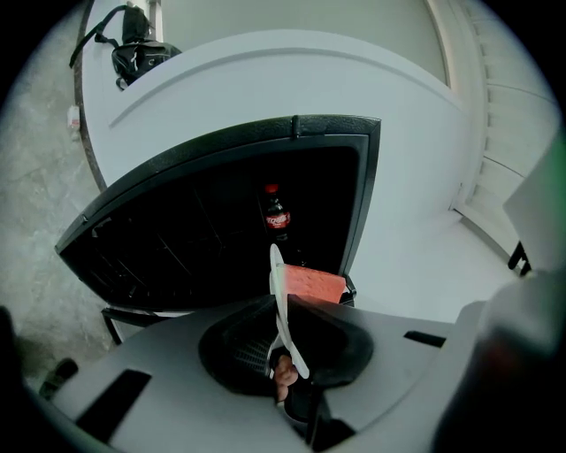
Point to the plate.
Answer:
[281, 302]

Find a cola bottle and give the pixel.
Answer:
(276,213)

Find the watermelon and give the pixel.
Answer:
[311, 284]

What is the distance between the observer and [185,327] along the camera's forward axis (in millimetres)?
46
